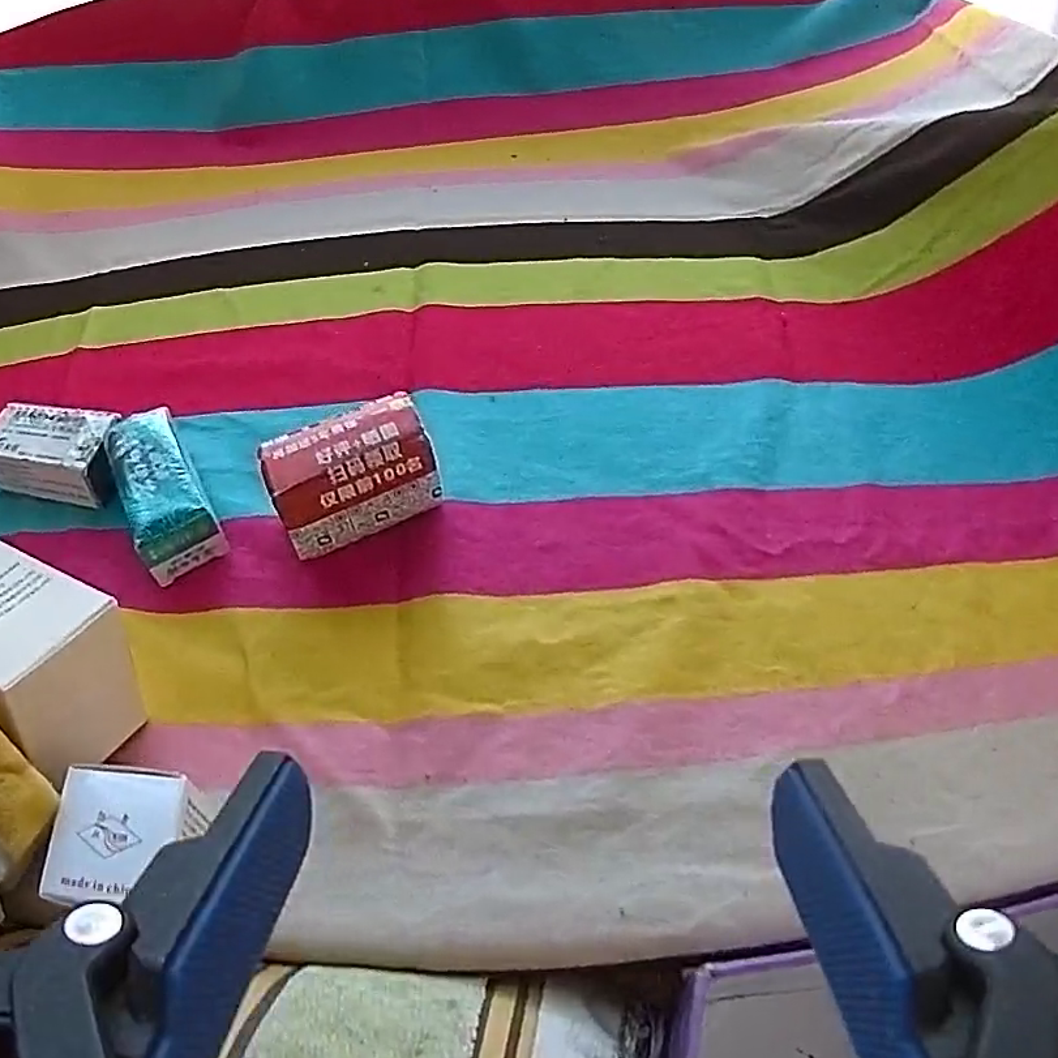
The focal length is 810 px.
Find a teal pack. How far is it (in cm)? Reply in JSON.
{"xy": [159, 491], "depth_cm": 26.9}
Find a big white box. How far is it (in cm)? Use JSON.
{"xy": [8, 639], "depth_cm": 19.4}
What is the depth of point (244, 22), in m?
0.482
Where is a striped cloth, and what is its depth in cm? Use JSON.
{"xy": [531, 575], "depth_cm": 27.9}
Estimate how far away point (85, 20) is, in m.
0.463
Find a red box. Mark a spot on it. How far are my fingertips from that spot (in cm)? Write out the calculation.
Where the fingertips would meet: pixel (550, 773), depth ~ 12.9 cm
Red box: pixel (347, 476), depth ~ 25.7 cm
Forward = object depth - fingertip depth = 25.7 - 12.9 = 12.8 cm
Right of the fingertips ~ -6.5 cm
Down from the fingertips ~ -6.1 cm
Total distance = sqrt(forward**2 + right**2 + down**2) = sqrt(12.8**2 + (-6.5)**2 + (-6.1)**2) = 15.6 cm
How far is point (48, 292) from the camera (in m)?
0.415
